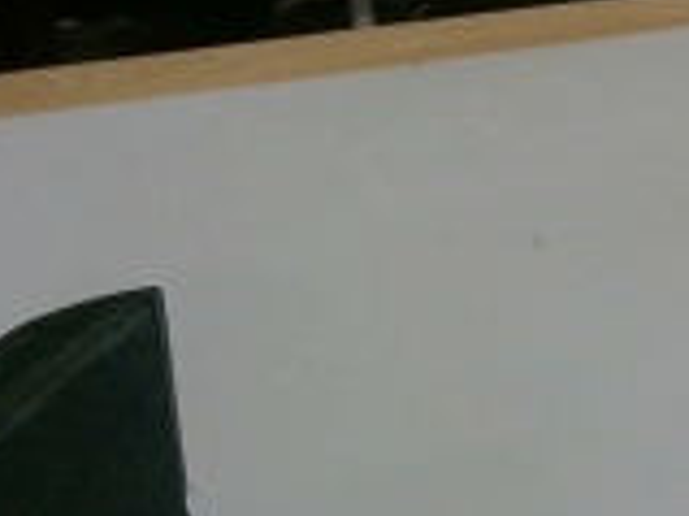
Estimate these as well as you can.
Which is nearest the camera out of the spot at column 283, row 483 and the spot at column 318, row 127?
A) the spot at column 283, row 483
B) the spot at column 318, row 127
A

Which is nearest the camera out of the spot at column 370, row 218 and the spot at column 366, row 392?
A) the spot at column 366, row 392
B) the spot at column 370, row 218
A

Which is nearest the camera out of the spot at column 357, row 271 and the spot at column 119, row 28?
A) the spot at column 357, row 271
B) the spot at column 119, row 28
A

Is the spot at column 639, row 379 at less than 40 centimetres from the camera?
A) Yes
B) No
A

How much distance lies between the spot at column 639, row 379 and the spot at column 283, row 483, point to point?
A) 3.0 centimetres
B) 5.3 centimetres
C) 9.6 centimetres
C

